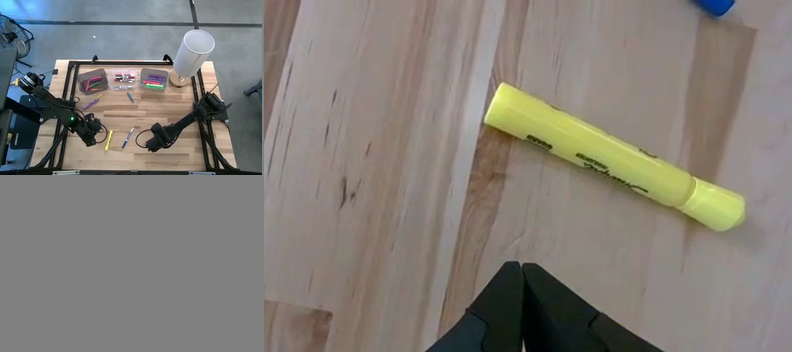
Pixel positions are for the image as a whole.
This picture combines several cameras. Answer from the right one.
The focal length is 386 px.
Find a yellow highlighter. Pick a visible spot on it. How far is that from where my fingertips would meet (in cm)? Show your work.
Where the fingertips would meet: at (527, 284), depth ~ 11.0 cm
Yellow highlighter: at (613, 157), depth ~ 15.8 cm
Forward = object depth - fingertip depth = 15.8 - 11.0 = 4.8 cm
Right of the fingertips ~ 4.0 cm
Down from the fingertips ~ -4.4 cm
Total distance = sqrt(forward**2 + right**2 + down**2) = sqrt(4.8**2 + 4.0**2 + (-4.4)**2) = 7.6 cm
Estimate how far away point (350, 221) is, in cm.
16.2
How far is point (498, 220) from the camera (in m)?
0.168
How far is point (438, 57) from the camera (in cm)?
17.1
